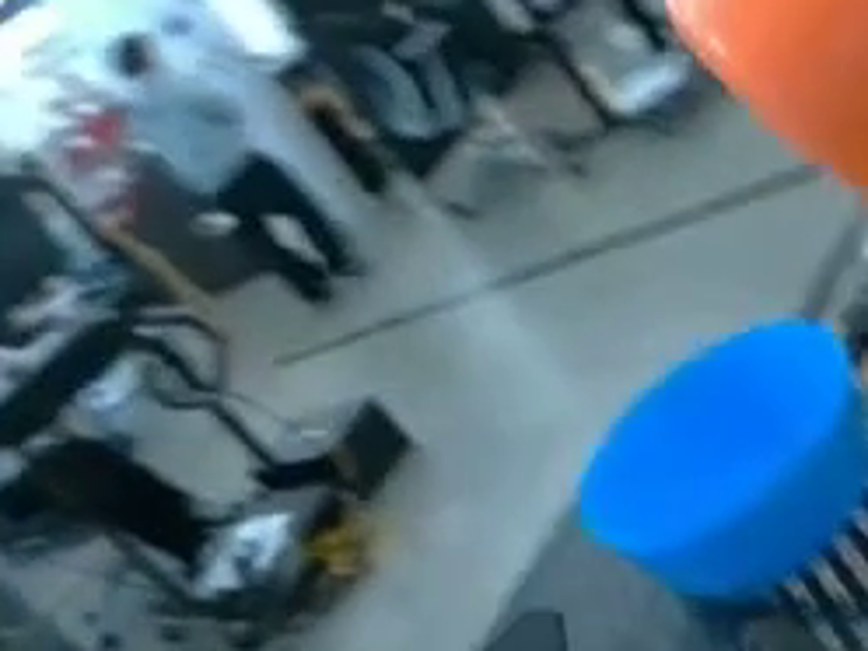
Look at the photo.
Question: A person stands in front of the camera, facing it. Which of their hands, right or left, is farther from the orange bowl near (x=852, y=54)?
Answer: right

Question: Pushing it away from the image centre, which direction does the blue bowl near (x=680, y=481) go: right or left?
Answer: right

